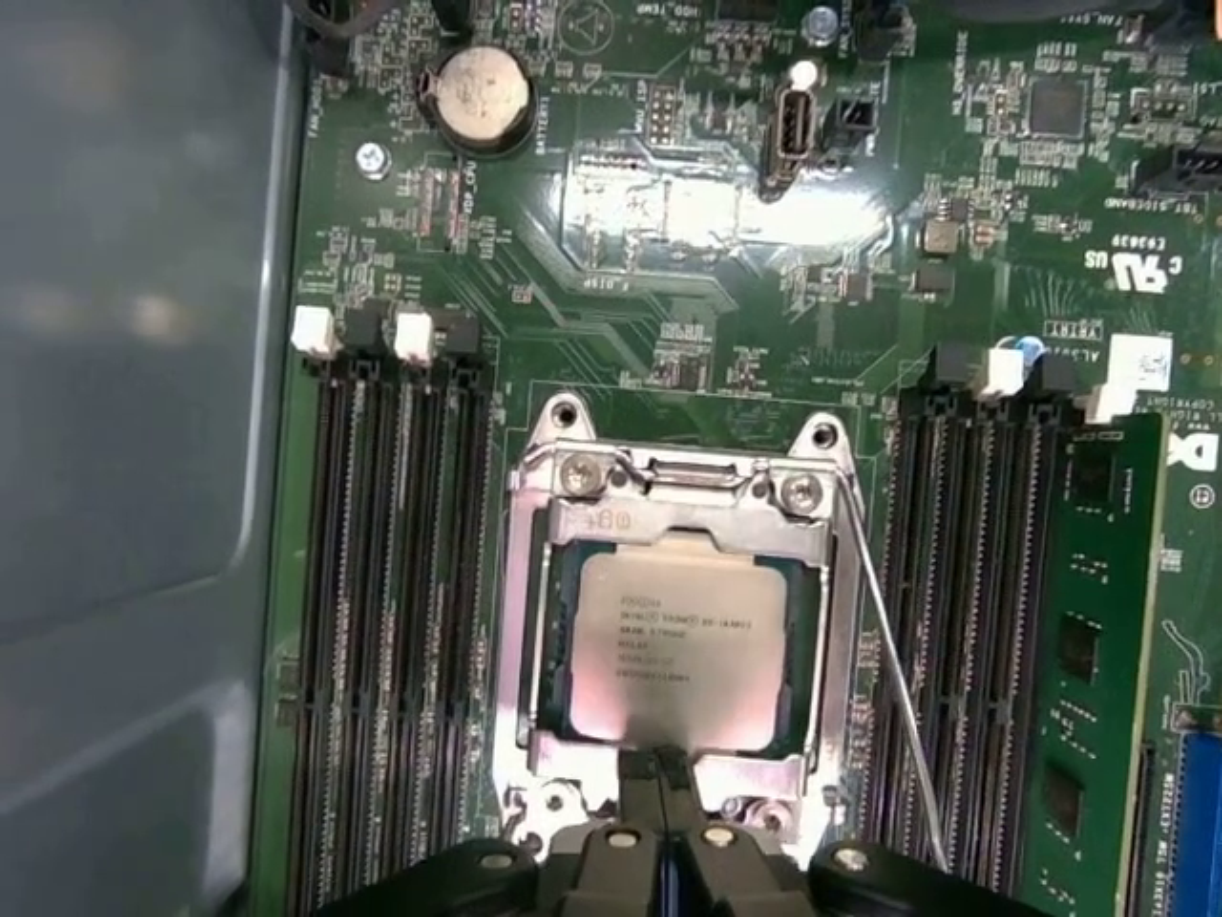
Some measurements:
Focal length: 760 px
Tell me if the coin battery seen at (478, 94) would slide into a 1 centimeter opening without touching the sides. No
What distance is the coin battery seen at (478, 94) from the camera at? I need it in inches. 6 inches
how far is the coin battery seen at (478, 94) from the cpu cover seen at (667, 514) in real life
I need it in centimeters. 10 centimeters
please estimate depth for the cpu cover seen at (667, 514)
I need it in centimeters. 16 centimeters
